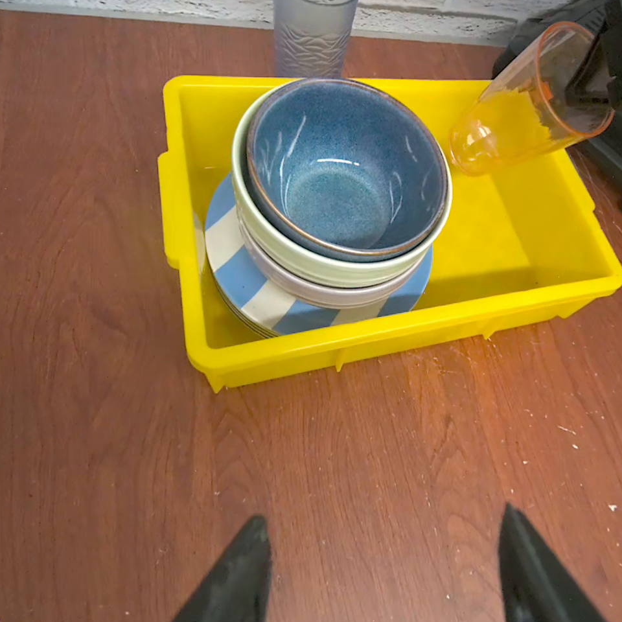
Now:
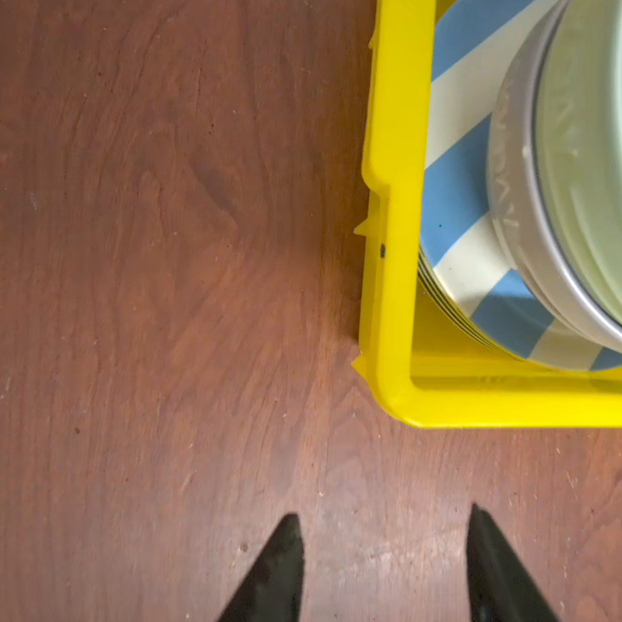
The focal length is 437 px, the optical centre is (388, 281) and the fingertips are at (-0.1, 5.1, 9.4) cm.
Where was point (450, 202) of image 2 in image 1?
[245, 277]
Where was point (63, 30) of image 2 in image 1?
[4, 264]
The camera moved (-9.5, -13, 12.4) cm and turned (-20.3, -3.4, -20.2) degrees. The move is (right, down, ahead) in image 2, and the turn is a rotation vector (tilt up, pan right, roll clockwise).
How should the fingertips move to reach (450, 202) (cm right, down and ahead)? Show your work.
In image 1: (245, 277)
Lens distortion: small
With the camera's turn undone = (245, 277) rotated by (20.3, 3.4, 20.2) degrees = (301, 69)
Shift in x = 301 − 450 = -149 px
Pixels from centre = 301 − 388 = -87 px
Depth = (focal length × move right − pixels from centre × move ahead) / shift = (437 × (-9.5) − (-87) × 12.4) / (-149) = (-4151.5 − (-1078.8)) / (-149) = -3072.7 / (-149) = 20.6 cm
Right of the camera ≈ 2.9 cm
Down from the camera ≈ -3.5 cm
Offset = (right, down, depth) − fingertips = (2.9, -3.5, 20.6) − (-0.1, 5.1, 9.4) = (3.0, -8.6, 11.2) cm
If I closed now, would that point be between the fingertips? no
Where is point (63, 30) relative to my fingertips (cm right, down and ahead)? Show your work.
In image 1: (4, 264)
Lens distortion: small, but non-square pixels can throw off triangulation
Depth ≈ 21.2 cm
Right of the camera ≈ -15.8 cm
Down from the camera ≈ -11.4 cm
Offset = (right, down, depth) − fingertips = (-15.8, -11.4, 21.2) − (-0.1, 5.1, 9.4) = (-15.7, -16.5, 11.8) cm
If I closed now, would that point be between the fingertips? no
